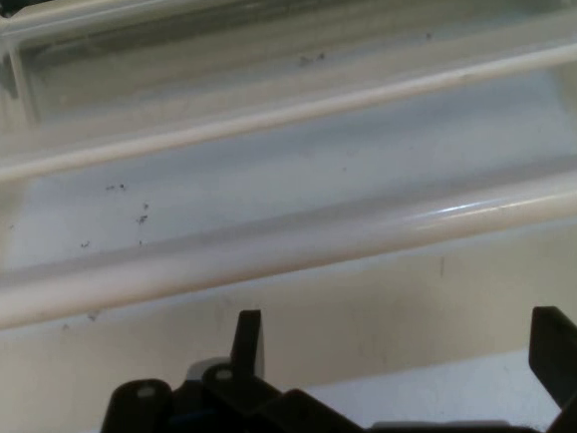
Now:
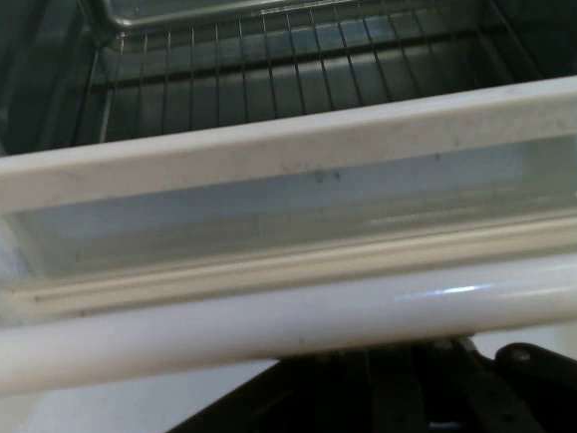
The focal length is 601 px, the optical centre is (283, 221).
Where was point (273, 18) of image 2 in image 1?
out of view
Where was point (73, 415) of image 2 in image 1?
[43, 146]
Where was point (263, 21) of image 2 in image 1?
out of view
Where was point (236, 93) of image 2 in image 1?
out of view
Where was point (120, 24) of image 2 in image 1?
out of view
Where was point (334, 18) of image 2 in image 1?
out of view
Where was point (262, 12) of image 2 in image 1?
out of view
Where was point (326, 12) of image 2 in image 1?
out of view
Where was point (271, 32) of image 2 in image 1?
out of view
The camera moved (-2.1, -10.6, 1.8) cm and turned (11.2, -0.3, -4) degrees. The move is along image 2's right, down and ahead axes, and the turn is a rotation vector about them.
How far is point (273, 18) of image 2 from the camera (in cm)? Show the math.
Same point in image 1: out of view, so can't triangulate
Depth by eye: about 60.1 cm
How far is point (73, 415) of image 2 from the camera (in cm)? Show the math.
Same point in image 1: (43, 146)
Lens distortion: small
Corrected for the turn = (43, 146) rotated by (-11.2, 0.3, 4) degrees = (50, 248)
Disparity in y = 248 - 415 = -167 px
Pixels from centre = 248 - 221 = 27 px
Depth = (focal length * move down - pixels from centre * move ahead) / disparity = (601 * (-10.6) - 27 * 1.8) / (-167) = (-6370.6 - 48.6) / (-167) = -6419.2 / (-167) = 38.4 cm
